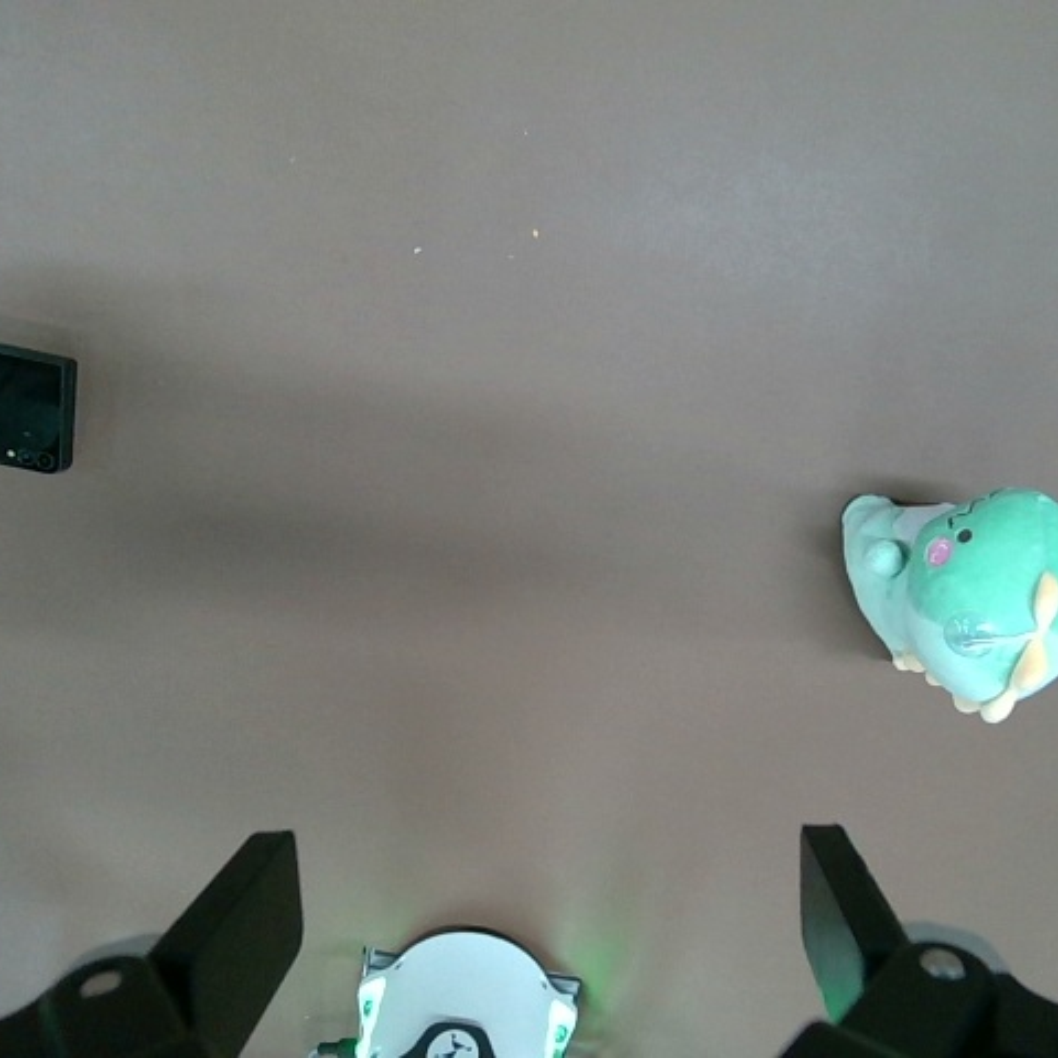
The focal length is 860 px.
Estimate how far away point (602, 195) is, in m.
0.564
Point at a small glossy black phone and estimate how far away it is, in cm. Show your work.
Location: (16, 391)
Edge pixels: (13, 466), (19, 350)
Apparent size = sqrt((19 - 13)^2 + (466 - 350)^2) = 116 px
True size: about 8.5 cm
Depth = focal length * true size / apparent size = 860 * 8.5 / 116 = 63.0 cm
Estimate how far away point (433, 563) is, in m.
0.637
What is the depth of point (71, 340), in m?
0.596
